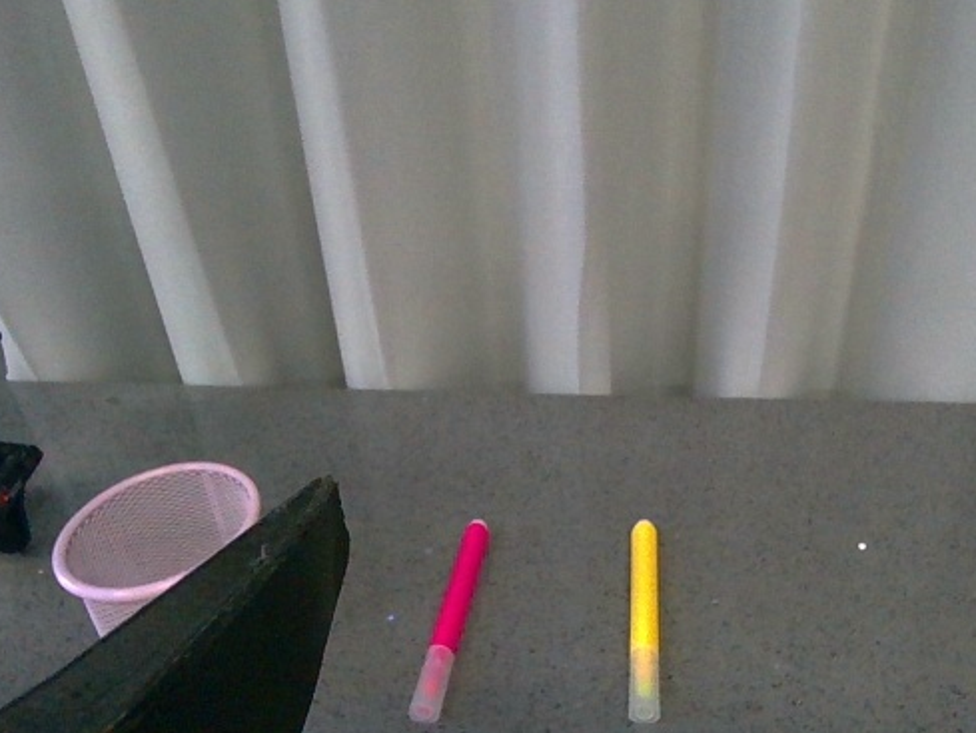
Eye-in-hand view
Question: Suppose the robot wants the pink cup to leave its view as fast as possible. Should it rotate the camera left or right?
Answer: Right

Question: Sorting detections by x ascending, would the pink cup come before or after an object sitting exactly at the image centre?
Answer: Before

